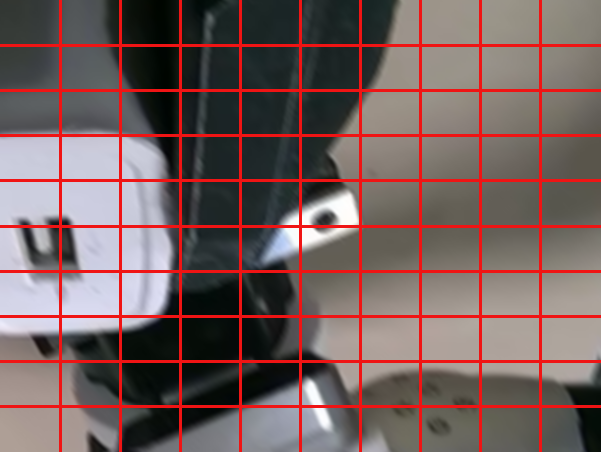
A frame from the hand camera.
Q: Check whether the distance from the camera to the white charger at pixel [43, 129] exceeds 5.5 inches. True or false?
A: false
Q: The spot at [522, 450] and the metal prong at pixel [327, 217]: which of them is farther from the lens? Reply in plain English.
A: For the spot at [522, 450] versus the metal prong at pixel [327, 217], the deeper object is the spot at [522, 450].
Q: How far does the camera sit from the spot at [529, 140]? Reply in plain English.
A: The depth of the spot at [529, 140] is 12.1 inches.
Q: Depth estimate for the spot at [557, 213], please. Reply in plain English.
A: The camera's distance to the spot at [557, 213] comes out to 13.3 inches.
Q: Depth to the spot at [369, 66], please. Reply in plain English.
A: Seen from the camera, the spot at [369, 66] lies at a depth of 2.6 inches.
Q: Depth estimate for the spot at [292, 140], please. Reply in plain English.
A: The z-distance from the camera to the spot at [292, 140] is 2.8 inches.
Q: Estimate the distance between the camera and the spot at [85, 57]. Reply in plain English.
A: The camera sees the spot at [85, 57] at a depth of 2.8 inches.
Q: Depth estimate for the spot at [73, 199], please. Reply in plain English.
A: In camera coordinates, the spot at [73, 199] has a depth of 2.9 inches.
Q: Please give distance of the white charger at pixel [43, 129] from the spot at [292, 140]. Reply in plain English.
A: The Euclidean distance from the white charger at pixel [43, 129] to the spot at [292, 140] measures 0.7 inches.
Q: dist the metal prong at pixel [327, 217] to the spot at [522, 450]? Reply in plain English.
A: The estimated distance from the spot at [522, 450] to the metal prong at pixel [327, 217] is 3.6 inches.
